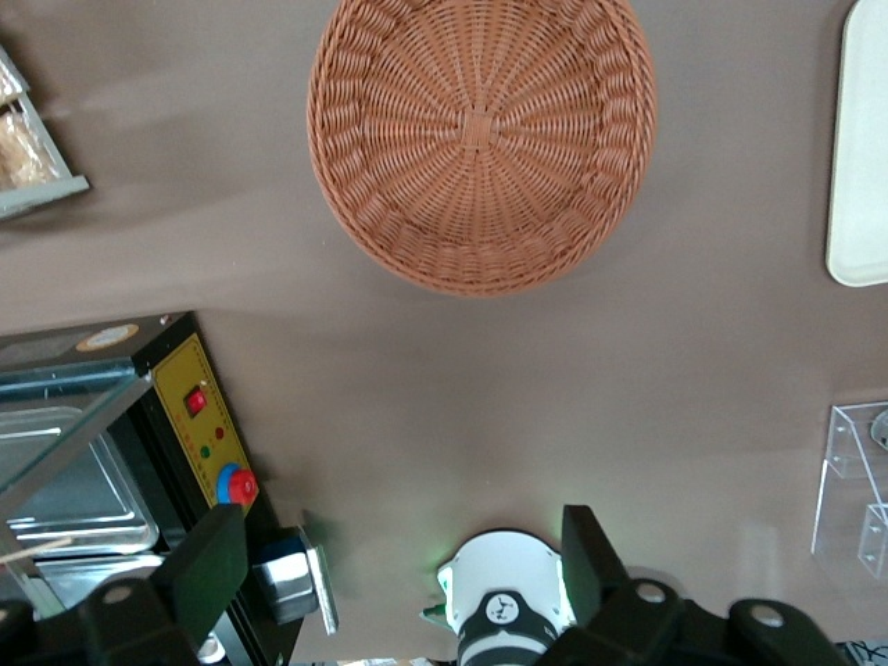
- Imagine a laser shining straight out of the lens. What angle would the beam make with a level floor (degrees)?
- Approximately 64 deg
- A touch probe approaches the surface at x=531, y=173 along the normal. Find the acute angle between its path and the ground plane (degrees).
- Approximately 88 deg
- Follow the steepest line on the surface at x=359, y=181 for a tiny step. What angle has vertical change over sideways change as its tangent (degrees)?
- Approximately 53 deg
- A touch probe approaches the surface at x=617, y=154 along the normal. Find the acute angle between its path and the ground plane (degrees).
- Approximately 31 deg
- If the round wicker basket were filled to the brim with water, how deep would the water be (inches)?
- Approximately 1.8 inches
